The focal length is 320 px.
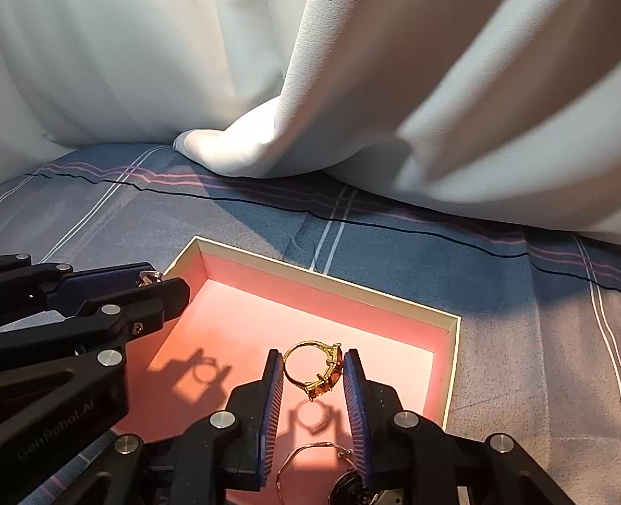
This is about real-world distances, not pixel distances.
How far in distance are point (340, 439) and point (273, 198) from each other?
0.247 metres

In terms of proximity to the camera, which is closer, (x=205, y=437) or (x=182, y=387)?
(x=205, y=437)

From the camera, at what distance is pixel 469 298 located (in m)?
0.249

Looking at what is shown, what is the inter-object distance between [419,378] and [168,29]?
0.402 meters

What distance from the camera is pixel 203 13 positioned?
258 mm

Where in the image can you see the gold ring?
[313, 370]

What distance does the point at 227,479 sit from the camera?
0.061 m

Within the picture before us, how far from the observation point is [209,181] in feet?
1.205

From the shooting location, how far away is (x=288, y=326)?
0.767ft

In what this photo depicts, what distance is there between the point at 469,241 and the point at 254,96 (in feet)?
0.938

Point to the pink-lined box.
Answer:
(451, 357)

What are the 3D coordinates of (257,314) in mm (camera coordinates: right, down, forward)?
(-41, 47, 241)

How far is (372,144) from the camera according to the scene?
0.241 meters

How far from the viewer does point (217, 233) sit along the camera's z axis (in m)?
0.301

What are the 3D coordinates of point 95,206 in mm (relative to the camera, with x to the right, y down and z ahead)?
(-281, -65, 351)

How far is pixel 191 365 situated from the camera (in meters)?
0.209

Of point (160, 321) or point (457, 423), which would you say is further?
point (457, 423)

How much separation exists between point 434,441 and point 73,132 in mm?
650

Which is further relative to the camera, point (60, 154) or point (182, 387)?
point (60, 154)
